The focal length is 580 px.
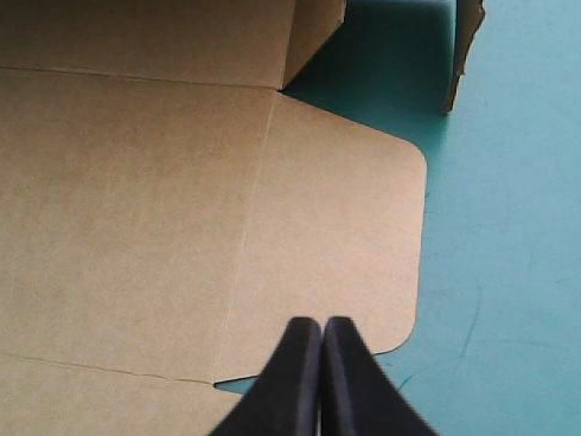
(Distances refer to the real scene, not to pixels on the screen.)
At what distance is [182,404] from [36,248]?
0.126 m

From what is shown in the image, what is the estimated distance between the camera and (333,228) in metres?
0.329

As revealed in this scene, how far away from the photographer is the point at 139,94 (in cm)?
37.8

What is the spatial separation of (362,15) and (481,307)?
0.205m

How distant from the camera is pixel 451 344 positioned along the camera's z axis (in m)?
0.299

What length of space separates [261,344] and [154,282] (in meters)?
0.070

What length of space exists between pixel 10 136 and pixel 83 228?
0.084 meters

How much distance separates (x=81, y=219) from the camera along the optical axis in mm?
347

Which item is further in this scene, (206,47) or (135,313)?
(206,47)

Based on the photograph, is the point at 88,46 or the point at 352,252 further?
the point at 88,46

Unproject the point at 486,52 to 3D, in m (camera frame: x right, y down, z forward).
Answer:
(0.124, -0.104, 0.364)

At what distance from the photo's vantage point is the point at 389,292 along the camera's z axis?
1.023 feet

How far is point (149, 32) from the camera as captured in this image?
1.301 feet

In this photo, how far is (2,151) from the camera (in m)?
0.371

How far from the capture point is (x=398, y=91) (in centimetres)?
36.0

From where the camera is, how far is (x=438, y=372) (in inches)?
11.58

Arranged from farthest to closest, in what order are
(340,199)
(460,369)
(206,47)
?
(206,47) > (340,199) > (460,369)

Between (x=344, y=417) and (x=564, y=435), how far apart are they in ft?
0.795

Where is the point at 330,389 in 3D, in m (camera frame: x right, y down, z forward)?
(0.006, 0.027, 0.093)

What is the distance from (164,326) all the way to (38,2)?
254 mm

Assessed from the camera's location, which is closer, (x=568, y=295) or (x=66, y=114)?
(x=568, y=295)

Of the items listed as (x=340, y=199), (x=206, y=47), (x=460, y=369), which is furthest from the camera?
(x=206, y=47)

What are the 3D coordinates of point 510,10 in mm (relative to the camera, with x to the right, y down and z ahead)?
(143, -135, 375)
